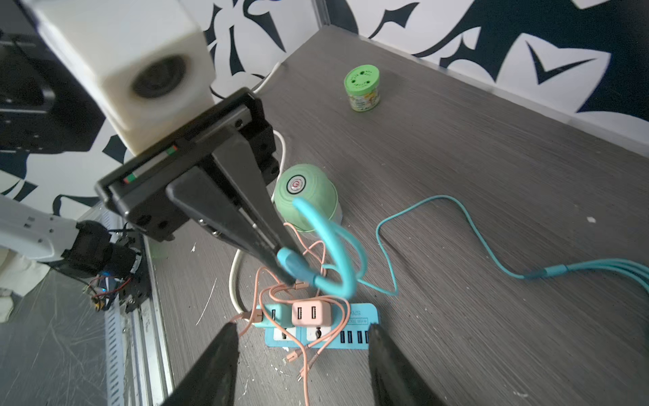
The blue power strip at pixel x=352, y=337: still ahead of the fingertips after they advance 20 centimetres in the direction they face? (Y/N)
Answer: N
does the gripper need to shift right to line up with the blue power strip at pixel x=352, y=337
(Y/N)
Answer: Y
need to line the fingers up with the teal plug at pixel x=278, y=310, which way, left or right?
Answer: That's left.
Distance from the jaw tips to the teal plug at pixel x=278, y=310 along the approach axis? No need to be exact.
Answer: Looks like 13 centimetres.
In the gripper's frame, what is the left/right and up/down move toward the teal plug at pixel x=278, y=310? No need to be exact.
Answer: The sideways and vertical offset from the gripper's axis to the teal plug at pixel x=278, y=310 is 4 centimetres to the left and 15 centimetres down.
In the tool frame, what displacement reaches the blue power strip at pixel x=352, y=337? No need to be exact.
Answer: Shift 5 centimetres to the right, 17 centimetres down and 12 centimetres forward.
